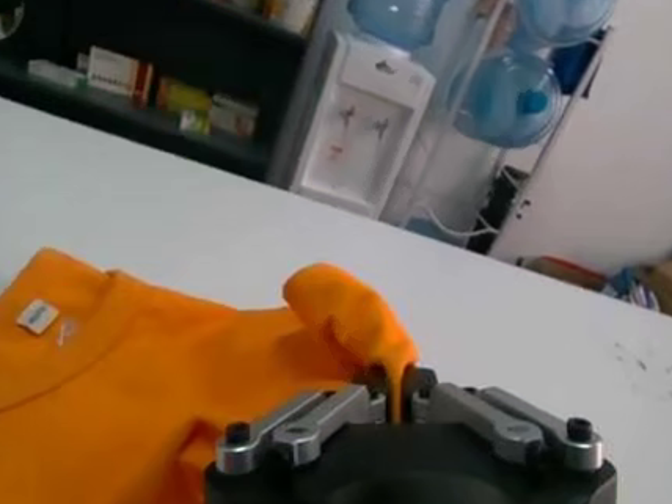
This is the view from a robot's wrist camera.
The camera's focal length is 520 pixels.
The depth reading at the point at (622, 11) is 169.0 centimeters.
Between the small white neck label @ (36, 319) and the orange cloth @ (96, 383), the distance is 5.1 centimeters.
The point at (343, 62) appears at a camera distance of 137.7 centimeters.
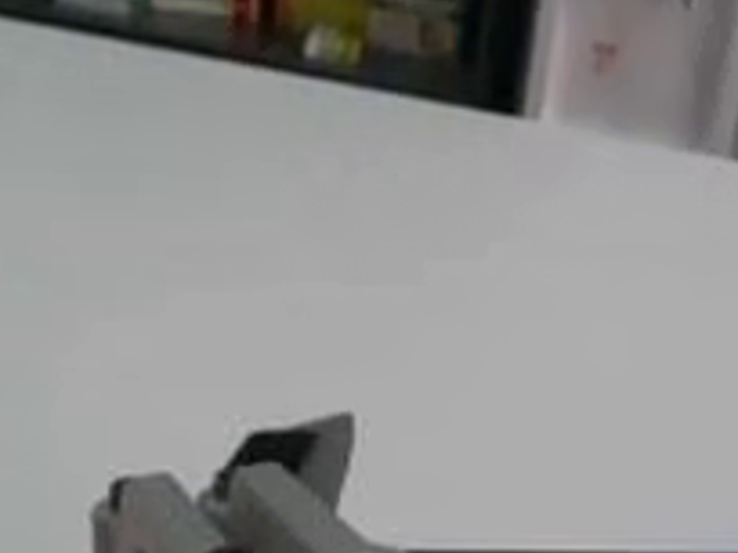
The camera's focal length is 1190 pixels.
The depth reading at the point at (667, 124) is 164.6 centimeters.
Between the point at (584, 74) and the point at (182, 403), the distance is 131.1 centimeters.
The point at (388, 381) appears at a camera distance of 44.3 centimeters.
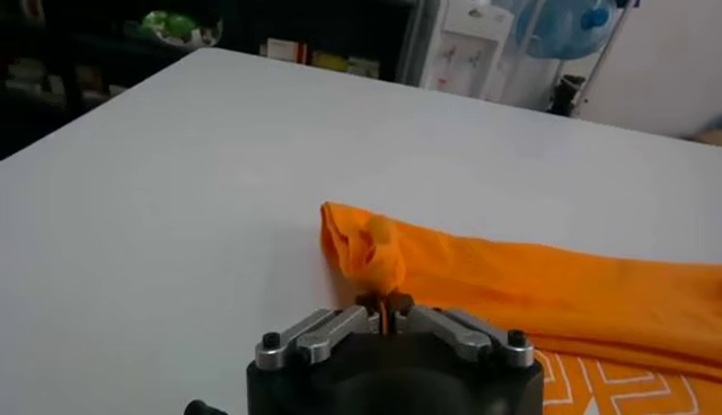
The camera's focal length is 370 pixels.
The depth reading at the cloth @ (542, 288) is 27.1 centimeters.
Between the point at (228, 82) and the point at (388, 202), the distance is 30.5 centimeters.
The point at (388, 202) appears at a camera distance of 32.5 centimeters.
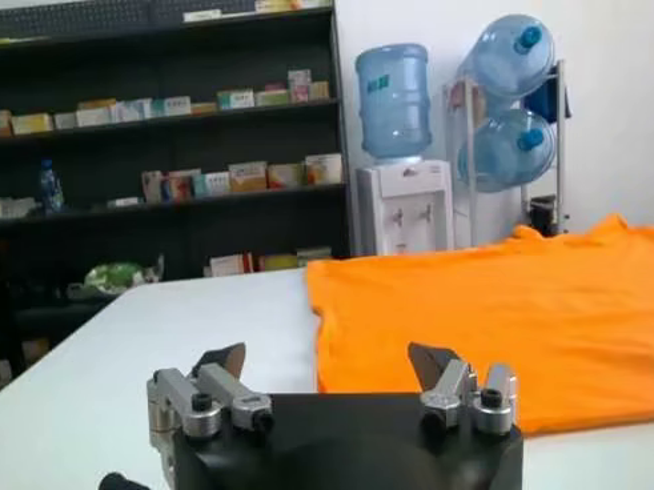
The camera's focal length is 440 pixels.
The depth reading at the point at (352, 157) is 186.3 centimeters.
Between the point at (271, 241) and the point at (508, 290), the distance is 151.8 centimeters.
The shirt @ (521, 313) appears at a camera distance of 43.2 centimeters.
